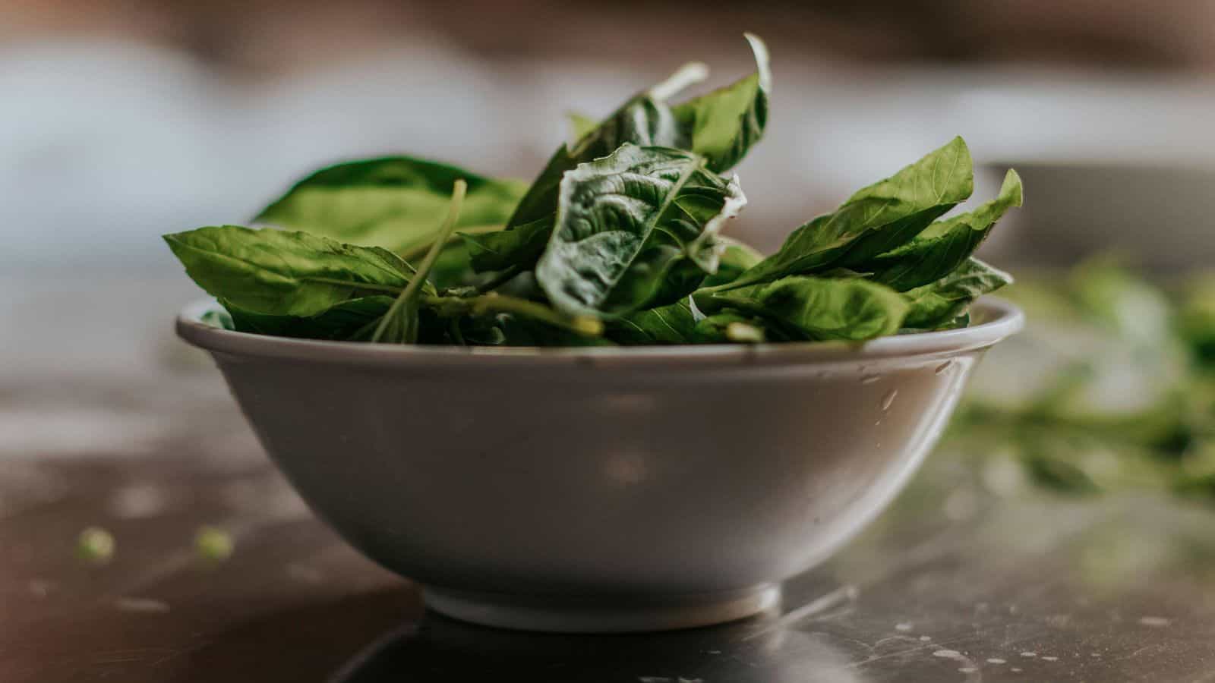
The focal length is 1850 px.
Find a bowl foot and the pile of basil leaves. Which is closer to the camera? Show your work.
Bowl foot: at (601, 609), depth: about 36.7 cm
Pile of basil leaves: at (603, 242), depth: about 32.9 cm
Depths: 32.9 < 36.7
Closer to the camera: pile of basil leaves
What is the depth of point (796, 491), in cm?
35.0
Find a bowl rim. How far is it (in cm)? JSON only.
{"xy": [613, 357], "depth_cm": 31.9}
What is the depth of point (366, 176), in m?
0.426
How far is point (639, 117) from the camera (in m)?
0.378
